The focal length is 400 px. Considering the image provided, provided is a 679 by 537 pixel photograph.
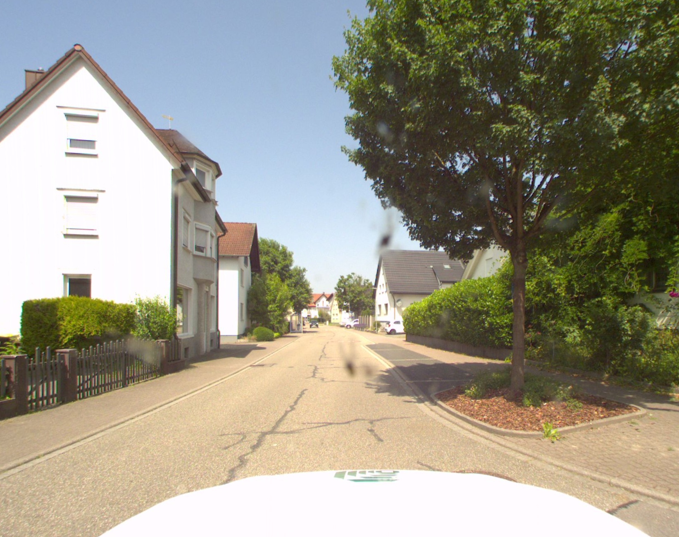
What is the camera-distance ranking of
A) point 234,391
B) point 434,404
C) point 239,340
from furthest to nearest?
point 239,340, point 234,391, point 434,404

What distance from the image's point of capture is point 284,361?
51.7 ft

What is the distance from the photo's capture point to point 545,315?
12.4 m

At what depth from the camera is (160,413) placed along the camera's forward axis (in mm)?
7059

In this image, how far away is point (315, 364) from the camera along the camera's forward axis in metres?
14.5

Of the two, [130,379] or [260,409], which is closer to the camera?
[260,409]

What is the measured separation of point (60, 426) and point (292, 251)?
48.0 meters

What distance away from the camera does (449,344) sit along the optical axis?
1992 cm

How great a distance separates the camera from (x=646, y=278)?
11.0 m

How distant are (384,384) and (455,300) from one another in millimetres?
8659

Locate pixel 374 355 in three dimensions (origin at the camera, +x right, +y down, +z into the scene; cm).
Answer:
(162, 397, 1802)

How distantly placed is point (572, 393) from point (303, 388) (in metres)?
5.54

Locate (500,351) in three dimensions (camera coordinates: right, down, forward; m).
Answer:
(6.09, 3.11, 14.56)

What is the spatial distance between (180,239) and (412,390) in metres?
10.2

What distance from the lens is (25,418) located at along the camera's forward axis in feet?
21.2

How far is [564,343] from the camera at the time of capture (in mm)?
11193

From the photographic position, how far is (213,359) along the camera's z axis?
16126 mm

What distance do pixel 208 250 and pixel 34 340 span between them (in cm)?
777

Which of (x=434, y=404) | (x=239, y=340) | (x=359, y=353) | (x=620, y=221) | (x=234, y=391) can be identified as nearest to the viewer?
(x=434, y=404)

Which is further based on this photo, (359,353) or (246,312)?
(246,312)

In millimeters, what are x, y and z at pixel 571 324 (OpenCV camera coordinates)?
(7237, 1718, 11949)

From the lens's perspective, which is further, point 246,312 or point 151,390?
point 246,312

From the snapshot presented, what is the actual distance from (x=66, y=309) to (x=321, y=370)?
7.20 metres
